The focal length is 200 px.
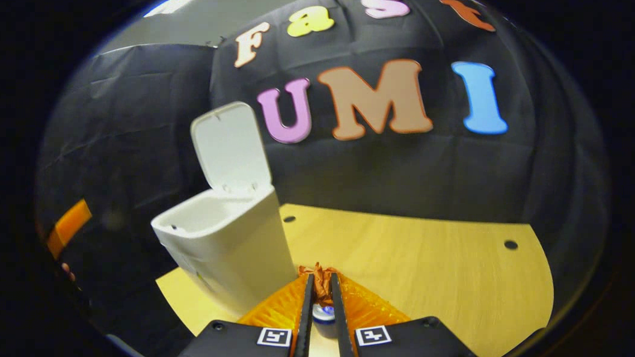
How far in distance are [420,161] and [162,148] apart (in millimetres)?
1203

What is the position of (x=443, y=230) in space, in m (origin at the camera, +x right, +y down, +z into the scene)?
(0.412, 0.174, 0.529)

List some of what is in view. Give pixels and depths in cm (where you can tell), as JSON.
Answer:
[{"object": "pop can", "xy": [323, 315]}, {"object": "crumpled orange paper", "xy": [317, 270]}, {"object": "bin", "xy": [227, 244], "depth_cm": 20.8}, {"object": "wooden table", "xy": [420, 262], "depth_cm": 41.0}]

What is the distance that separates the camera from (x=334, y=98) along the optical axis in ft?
2.277

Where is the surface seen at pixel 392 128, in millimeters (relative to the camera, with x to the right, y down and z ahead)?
(254, -204, 629)

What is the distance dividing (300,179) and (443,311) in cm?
78.6

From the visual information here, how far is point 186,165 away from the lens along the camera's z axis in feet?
2.920

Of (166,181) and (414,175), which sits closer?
(414,175)

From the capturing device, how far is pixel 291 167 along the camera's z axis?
0.899 m

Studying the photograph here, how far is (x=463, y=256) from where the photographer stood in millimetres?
382

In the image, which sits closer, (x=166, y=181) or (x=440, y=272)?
(x=440, y=272)

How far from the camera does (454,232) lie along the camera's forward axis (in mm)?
498

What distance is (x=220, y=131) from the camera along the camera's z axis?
37.1cm

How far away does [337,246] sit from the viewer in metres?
0.553

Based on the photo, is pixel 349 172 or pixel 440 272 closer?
pixel 440 272

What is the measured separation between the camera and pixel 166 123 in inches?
30.84

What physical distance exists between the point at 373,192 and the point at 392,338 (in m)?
0.719

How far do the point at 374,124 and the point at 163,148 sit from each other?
40.46 inches
